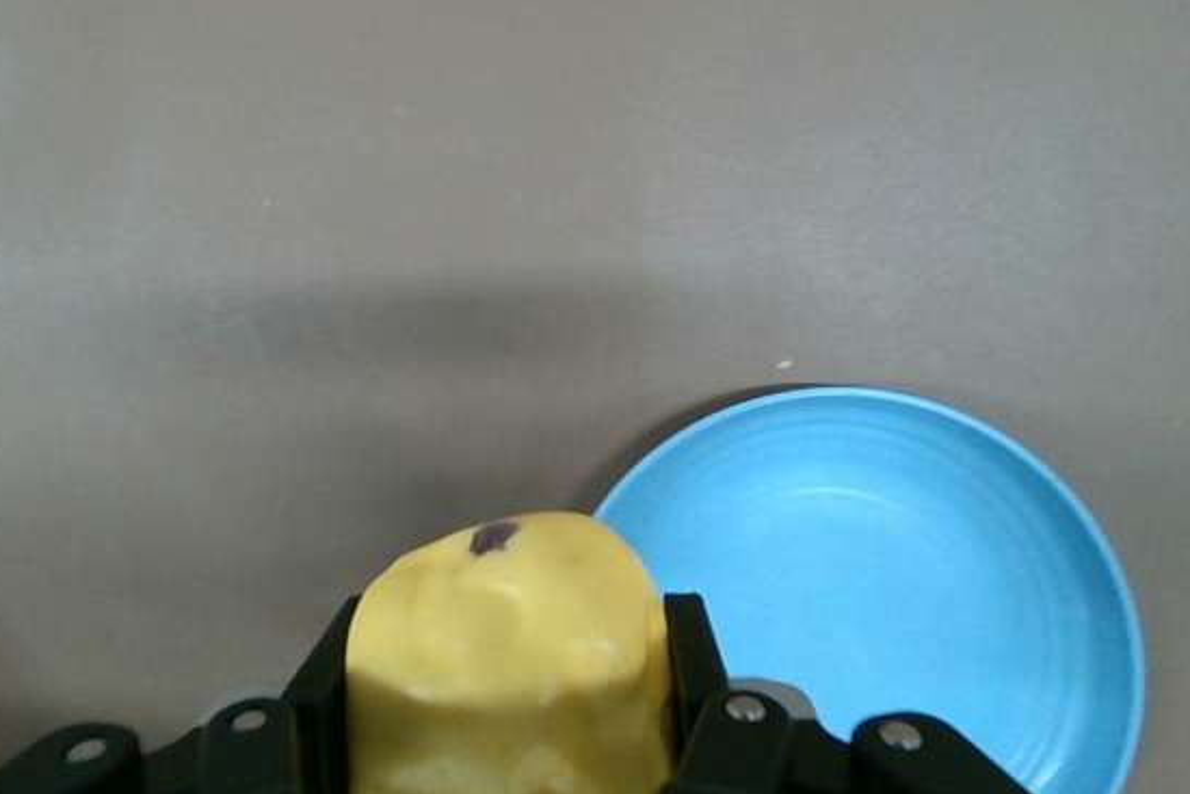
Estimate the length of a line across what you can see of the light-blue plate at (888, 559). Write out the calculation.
True size ≈ 17.9 cm
Opposite edges: (655, 451), (1142, 695)
Size in pixels = √((1142 - 655)² + (695 - 451)²) = 545 px
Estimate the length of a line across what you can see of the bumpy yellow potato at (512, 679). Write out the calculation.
True size ≈ 5.0 cm
Opposite edges: (347, 679), (669, 679)
Size in pixels = 669 - 347 = 322 px
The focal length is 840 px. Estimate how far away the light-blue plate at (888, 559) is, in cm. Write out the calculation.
Depth = focal length · true size / size in pixels = 840 · 17.9 / 545 = 27.6 cm
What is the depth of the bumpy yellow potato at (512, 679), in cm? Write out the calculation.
Depth = focal length · true size / size in pixels = 840 · 5.0 / 322 = 13.0 cm
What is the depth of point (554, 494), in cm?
32.1
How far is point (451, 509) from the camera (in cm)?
32.6
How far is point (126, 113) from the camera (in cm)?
33.4
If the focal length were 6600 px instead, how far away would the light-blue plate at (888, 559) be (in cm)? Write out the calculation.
Depth = focal length · true size / size in pixels = 6600 · 17.9 / 545 = 216.8 cm
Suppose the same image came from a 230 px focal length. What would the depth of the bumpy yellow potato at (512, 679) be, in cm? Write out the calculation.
Depth = focal length · true size / size in pixels = 230 · 5.0 / 322 = 3.6 cm
